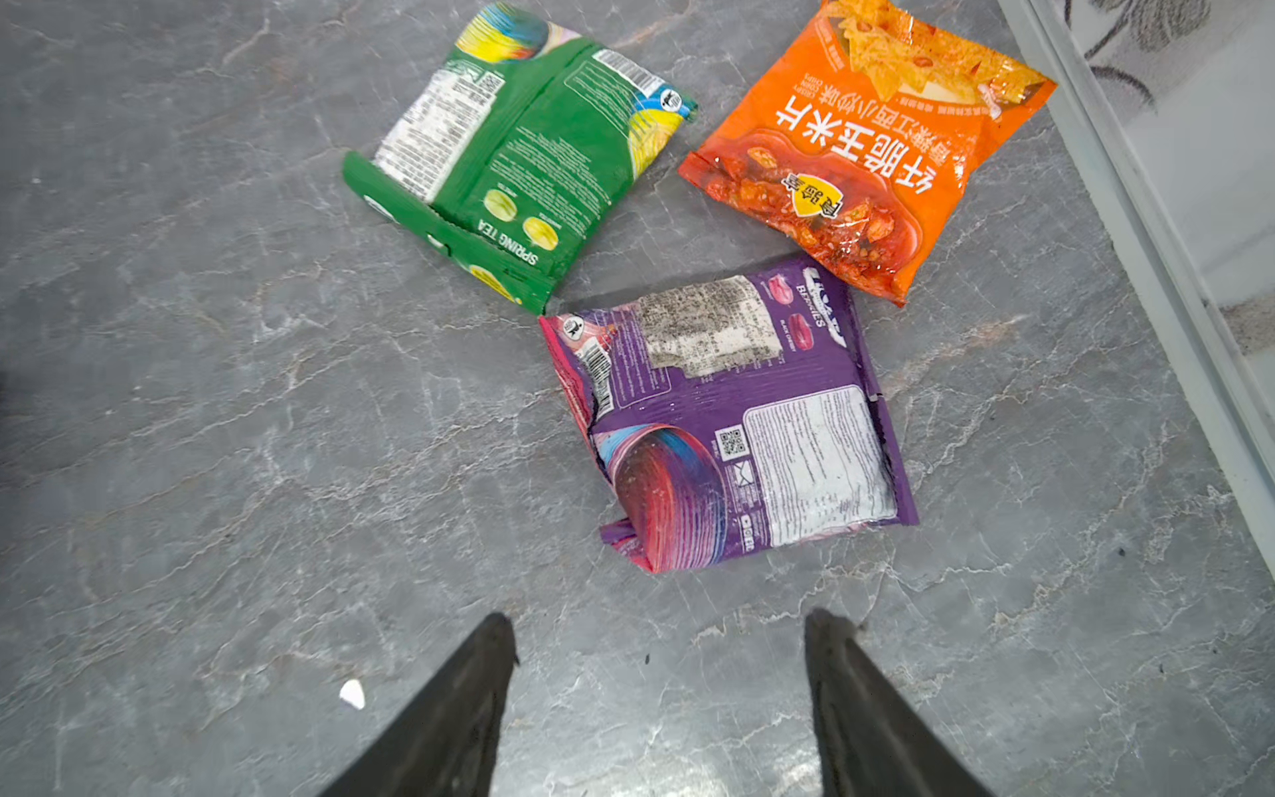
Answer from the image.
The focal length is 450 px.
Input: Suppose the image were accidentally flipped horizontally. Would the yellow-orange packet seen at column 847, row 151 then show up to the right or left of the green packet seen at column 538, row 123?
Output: left
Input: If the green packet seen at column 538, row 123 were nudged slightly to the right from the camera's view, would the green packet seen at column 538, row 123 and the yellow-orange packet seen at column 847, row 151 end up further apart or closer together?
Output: closer together
